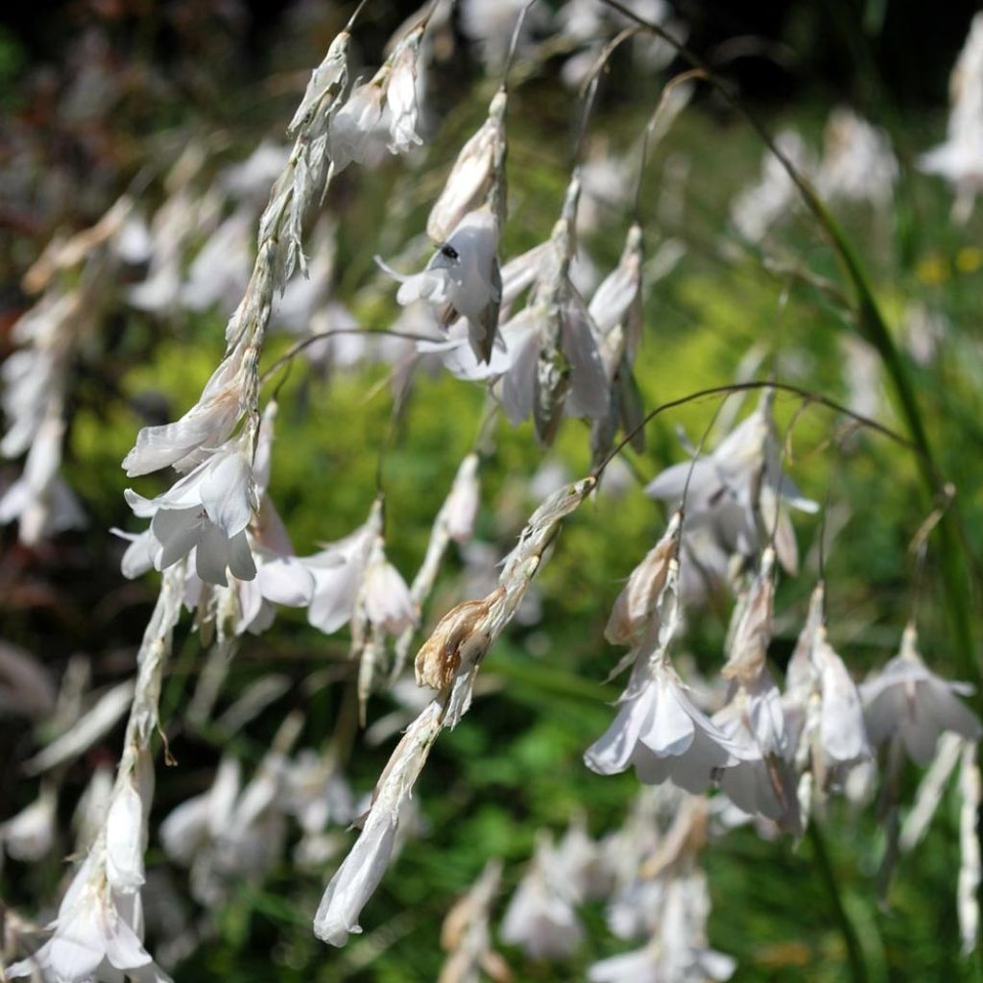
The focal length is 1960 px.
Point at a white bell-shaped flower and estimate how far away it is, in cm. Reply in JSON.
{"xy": [463, 279], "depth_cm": 44.9}
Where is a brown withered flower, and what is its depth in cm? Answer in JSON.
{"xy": [454, 643], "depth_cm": 41.4}
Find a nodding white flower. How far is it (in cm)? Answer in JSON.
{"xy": [758, 710], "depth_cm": 48.2}
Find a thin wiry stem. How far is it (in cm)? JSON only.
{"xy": [748, 388], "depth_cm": 50.9}
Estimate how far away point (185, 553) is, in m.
0.430
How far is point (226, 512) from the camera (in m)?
0.411
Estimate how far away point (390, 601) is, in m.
0.520
